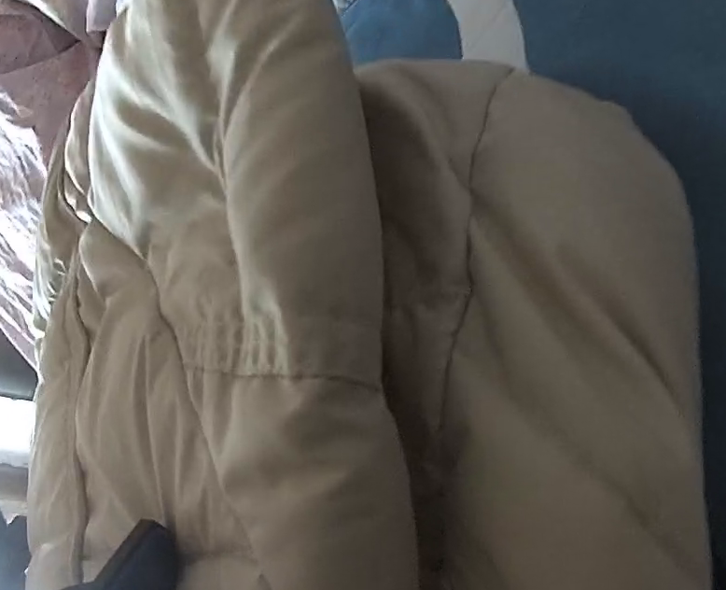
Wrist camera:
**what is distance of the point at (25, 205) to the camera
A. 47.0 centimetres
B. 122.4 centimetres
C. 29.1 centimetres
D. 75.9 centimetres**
A

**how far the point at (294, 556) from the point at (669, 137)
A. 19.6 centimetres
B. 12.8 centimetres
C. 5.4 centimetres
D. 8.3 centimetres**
B

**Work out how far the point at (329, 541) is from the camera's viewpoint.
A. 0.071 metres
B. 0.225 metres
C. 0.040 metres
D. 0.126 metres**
A

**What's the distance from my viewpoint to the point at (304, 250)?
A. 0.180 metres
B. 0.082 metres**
B

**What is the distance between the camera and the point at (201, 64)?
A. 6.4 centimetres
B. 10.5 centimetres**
B

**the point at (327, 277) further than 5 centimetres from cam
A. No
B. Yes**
B

